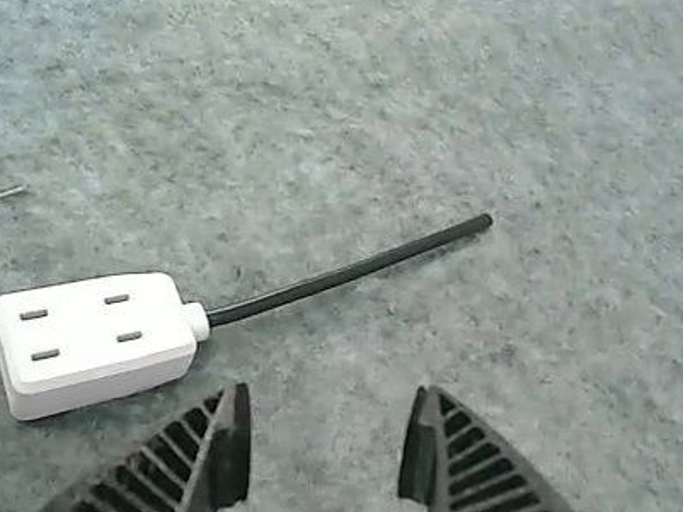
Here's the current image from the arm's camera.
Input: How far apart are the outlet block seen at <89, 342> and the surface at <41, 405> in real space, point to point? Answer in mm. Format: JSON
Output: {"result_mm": 20}
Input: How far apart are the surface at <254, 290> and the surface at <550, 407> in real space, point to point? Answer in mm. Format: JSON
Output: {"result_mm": 110}
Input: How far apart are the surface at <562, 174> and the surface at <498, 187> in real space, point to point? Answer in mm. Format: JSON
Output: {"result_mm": 38}
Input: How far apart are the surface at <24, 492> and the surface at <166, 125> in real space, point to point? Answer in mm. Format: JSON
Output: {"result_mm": 137}
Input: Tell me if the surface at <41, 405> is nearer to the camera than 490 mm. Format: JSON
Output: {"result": true}
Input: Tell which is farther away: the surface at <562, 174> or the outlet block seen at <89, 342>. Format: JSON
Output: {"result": "surface at <562, 174>"}
